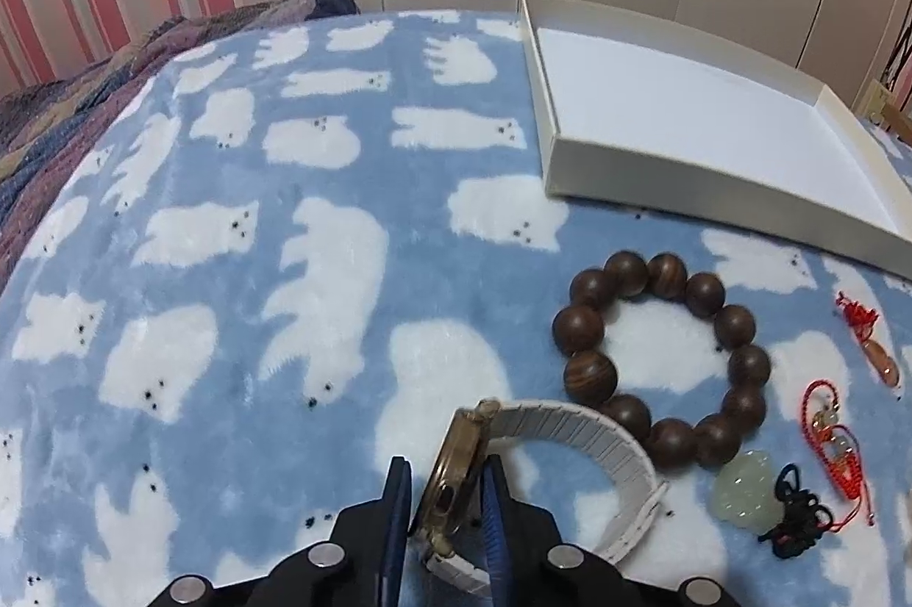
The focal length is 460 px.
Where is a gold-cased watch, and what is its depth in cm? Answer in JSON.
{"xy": [454, 475], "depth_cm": 11.6}
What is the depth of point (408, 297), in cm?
17.9
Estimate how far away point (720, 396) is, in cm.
15.9
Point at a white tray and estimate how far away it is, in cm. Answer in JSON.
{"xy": [658, 114], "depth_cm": 25.2}
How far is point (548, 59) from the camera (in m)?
0.281
